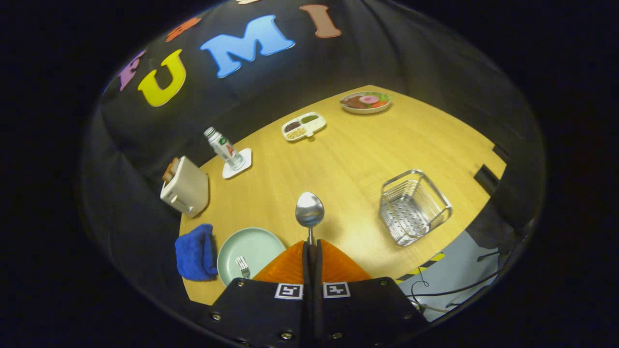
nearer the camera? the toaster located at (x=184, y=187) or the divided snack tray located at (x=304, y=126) The toaster
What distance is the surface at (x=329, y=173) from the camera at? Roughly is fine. Roughly 15 in
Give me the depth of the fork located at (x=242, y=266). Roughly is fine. Roughly 11 in
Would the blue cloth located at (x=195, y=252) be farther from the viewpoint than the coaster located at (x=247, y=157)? No
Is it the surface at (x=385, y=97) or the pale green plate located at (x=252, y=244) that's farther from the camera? The surface at (x=385, y=97)
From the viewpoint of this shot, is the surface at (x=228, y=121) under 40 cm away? No
